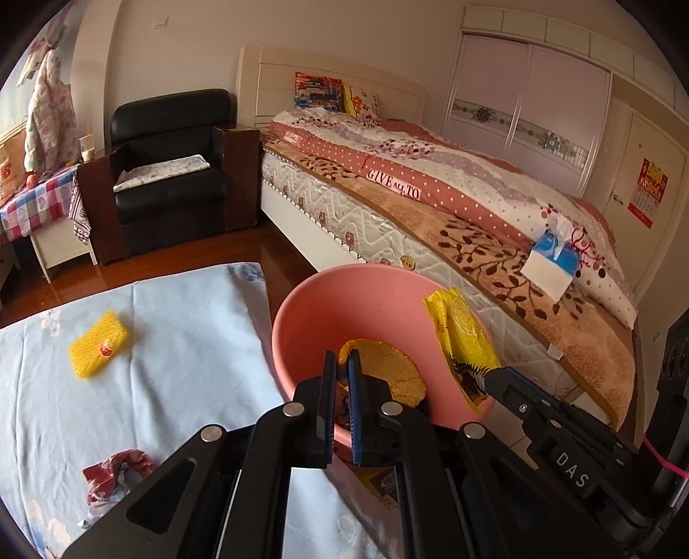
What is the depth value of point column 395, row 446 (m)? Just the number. 0.068
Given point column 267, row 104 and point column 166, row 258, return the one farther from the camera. point column 267, row 104
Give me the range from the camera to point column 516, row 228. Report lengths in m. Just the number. 0.473
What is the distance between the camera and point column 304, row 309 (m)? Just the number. 0.281
